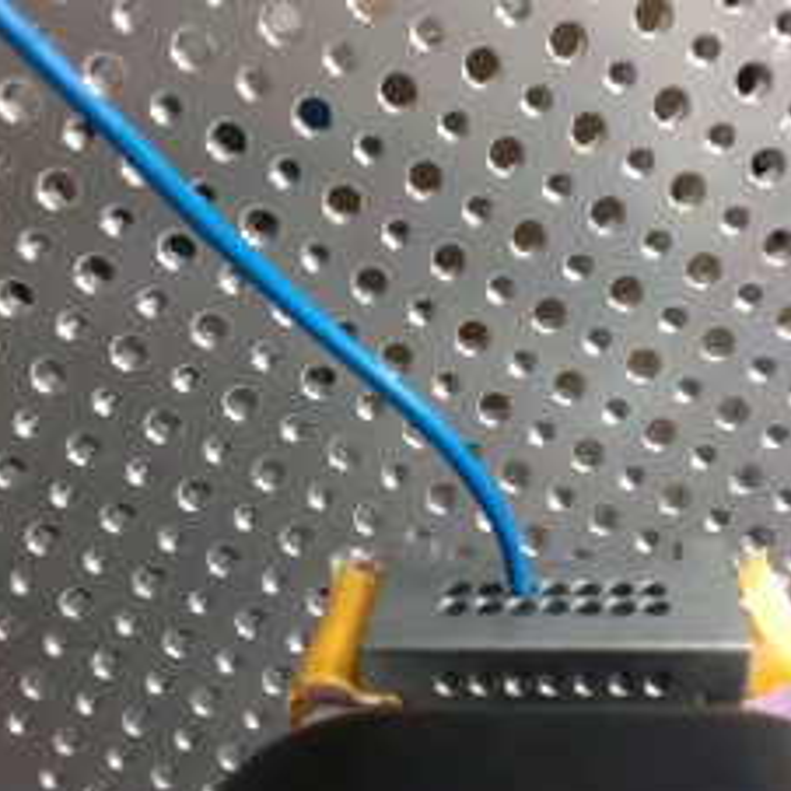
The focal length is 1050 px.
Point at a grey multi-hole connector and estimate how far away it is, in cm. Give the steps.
Location: (628, 631)
Edges: (368, 625), (743, 620)
Size in pixels = sqrt((743 - 368)^2 + (625 - 620)^2) = 375 px
Actual size: about 4.0 cm
Depth = focal length * actual size / size in pixels = 1050 * 4.0 / 375 = 11.2 cm
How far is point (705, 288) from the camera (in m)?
0.266
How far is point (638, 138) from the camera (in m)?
0.250
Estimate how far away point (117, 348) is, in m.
0.257
